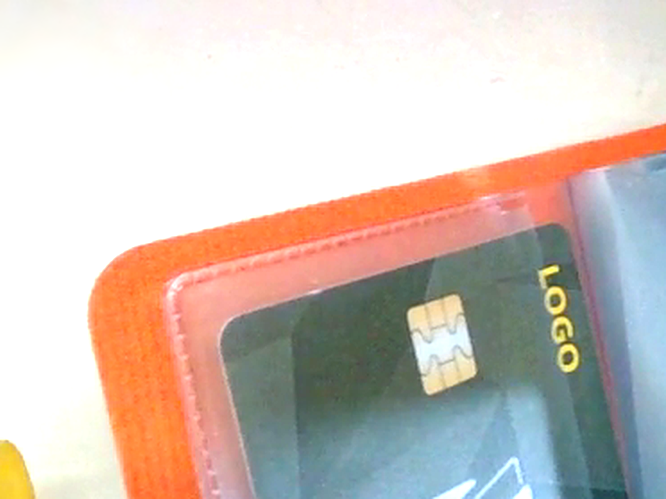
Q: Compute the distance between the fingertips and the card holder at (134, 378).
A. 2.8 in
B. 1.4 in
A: B
